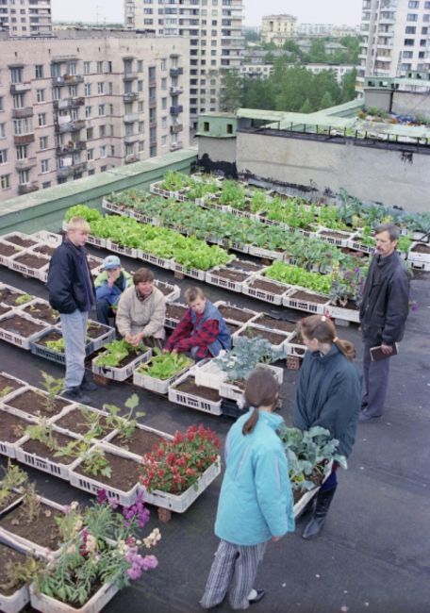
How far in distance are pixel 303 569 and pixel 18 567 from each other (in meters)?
1.66

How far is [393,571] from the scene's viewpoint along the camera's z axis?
3775 mm

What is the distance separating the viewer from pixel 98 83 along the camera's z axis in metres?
36.0

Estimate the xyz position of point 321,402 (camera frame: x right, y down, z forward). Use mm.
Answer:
(665, 600, 3910)

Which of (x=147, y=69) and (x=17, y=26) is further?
(x=17, y=26)

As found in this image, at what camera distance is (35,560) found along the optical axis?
346cm

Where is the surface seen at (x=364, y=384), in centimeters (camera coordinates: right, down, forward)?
(139, 73, 582)

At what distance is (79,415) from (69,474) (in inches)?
30.9

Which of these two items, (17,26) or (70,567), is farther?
(17,26)

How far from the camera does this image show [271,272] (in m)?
7.61

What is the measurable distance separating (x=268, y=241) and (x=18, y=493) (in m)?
5.16

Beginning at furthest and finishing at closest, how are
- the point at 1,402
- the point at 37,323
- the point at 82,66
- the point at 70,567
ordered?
the point at 82,66 > the point at 37,323 > the point at 1,402 > the point at 70,567

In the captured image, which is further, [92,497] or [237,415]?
[237,415]

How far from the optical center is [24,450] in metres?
4.62

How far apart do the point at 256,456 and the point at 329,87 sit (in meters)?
62.0

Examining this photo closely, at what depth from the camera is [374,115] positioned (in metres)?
15.2

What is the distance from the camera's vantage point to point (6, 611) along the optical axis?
336 centimetres

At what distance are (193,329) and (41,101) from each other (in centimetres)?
2976

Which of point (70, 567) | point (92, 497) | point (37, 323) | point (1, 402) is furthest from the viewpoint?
point (37, 323)

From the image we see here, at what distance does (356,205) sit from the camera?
955cm

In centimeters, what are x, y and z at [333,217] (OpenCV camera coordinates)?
(174, -131, 917)

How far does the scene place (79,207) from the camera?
876 cm

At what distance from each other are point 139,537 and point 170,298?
11.3ft
